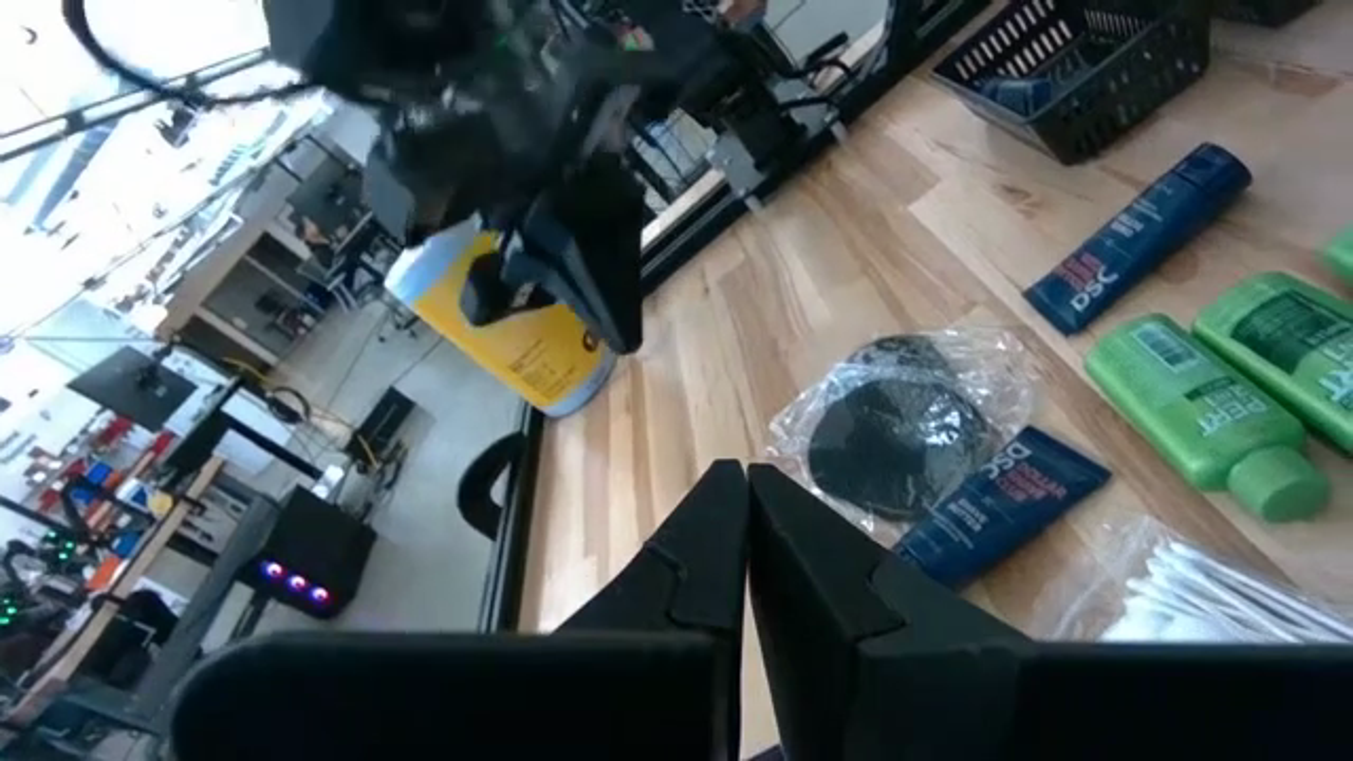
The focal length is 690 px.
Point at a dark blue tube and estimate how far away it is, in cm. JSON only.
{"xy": [1206, 182], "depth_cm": 31.2}
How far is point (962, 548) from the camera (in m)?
0.288
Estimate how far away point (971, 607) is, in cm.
6.2
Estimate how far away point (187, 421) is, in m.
3.668
